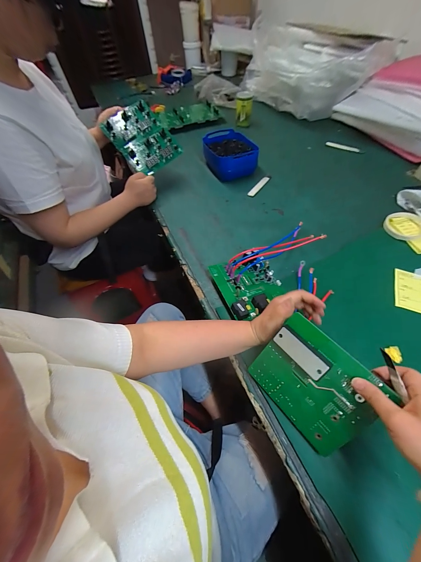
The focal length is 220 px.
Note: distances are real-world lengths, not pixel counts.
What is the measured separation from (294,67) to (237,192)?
63.8 centimetres

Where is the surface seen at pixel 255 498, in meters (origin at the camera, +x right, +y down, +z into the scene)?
(0.083, 0.401, 0.410)

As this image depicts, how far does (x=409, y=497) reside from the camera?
11.79 inches

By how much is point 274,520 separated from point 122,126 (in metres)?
1.053

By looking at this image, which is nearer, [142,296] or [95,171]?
[95,171]

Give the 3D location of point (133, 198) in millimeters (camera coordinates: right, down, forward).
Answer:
(-237, -252, 678)

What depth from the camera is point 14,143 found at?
440 millimetres

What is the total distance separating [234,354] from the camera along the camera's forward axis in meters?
0.415

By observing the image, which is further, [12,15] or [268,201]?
[268,201]

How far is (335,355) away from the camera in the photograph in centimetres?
31.0

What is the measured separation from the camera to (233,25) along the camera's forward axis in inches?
56.32

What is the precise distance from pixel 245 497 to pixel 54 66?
239.3cm

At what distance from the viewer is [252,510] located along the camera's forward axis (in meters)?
0.398

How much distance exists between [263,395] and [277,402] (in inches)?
0.98

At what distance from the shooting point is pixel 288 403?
34.8cm

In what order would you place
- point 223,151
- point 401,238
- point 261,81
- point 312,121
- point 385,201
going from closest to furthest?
1. point 401,238
2. point 385,201
3. point 223,151
4. point 312,121
5. point 261,81

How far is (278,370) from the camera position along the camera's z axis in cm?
35.8

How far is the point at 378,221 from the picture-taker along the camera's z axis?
0.585m

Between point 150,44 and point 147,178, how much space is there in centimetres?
188.6

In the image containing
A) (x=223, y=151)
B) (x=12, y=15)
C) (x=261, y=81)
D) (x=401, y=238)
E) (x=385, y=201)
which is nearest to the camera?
(x=12, y=15)

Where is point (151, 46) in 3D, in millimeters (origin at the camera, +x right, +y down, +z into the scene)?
(-458, -1833, 1736)

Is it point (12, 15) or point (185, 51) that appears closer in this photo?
point (12, 15)

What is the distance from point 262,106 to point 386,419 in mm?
1340
